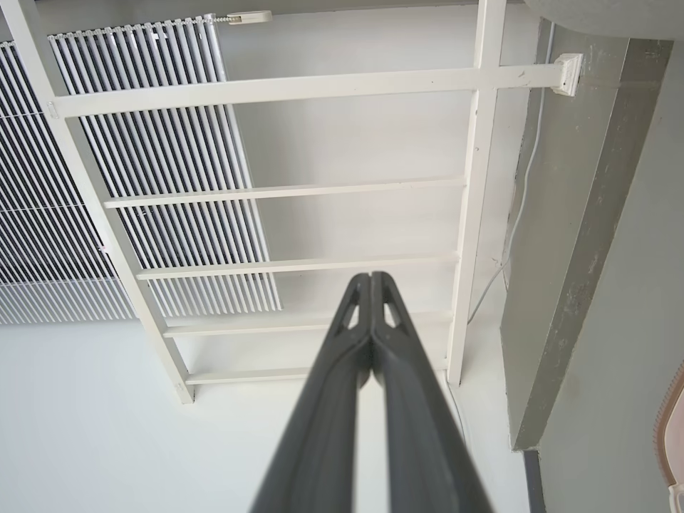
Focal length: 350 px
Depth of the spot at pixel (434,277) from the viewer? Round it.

It's roughly 110 cm from the lens.

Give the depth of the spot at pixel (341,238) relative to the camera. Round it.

The spot at pixel (341,238) sits about 109 cm away.

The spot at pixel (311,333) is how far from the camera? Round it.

Roughly 116 cm.

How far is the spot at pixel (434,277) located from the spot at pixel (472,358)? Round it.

About 28 cm.

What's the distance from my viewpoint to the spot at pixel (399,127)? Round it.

It's 91 cm away.

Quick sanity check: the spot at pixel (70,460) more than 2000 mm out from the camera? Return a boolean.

false

